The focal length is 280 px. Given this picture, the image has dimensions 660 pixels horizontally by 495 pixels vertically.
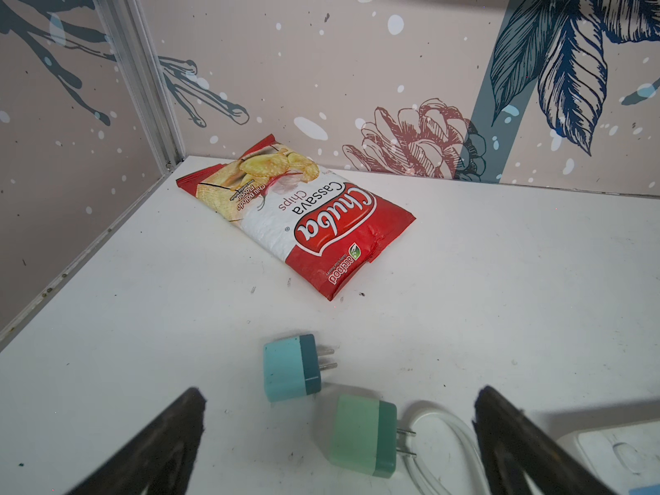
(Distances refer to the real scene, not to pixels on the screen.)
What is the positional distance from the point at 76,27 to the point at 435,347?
0.574 meters

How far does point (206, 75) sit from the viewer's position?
47.0cm

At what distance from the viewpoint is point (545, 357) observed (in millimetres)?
267

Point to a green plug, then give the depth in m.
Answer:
[365,434], 0.197 m

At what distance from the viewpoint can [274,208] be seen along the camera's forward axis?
346mm

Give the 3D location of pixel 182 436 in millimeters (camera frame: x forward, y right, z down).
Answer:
(85, -43, 52)

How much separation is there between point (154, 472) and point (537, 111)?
1.993ft

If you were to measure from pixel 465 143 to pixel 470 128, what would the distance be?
0.025 metres

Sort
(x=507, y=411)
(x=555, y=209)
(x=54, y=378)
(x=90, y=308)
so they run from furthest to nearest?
(x=555, y=209) > (x=90, y=308) > (x=54, y=378) > (x=507, y=411)

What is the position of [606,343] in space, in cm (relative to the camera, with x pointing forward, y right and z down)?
(27.9, 28.5, 9.2)

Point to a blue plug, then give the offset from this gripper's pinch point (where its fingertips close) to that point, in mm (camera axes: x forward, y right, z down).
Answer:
(292, 366), offset (134, -32, 41)

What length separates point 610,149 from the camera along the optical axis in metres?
0.473

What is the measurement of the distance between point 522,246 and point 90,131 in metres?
0.627

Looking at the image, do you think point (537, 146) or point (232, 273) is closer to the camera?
point (232, 273)

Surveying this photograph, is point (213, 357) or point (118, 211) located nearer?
point (213, 357)

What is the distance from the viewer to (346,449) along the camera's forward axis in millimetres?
192

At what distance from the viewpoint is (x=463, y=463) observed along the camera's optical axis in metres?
0.207

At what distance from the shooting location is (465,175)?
0.530 meters

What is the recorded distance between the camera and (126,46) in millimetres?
425
